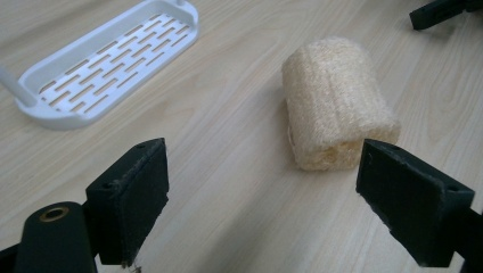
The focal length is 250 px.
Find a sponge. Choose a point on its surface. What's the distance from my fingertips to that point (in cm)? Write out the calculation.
Where the fingertips would meet: pixel (262, 153), depth ~ 11.4 cm
Sponge: pixel (338, 102), depth ~ 13.7 cm
Ahead = object depth - fingertip depth = 13.7 - 11.4 = 2.3 cm
Right of the fingertips ~ 4.4 cm
Down from the fingertips ~ -2.6 cm
Distance = sqrt(ahead**2 + right**2 + down**2) = sqrt(2.3**2 + 4.4**2 + (-2.6)**2) = 5.6 cm
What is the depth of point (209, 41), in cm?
24.0
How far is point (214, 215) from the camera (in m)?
0.157
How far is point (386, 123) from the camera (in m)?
0.126
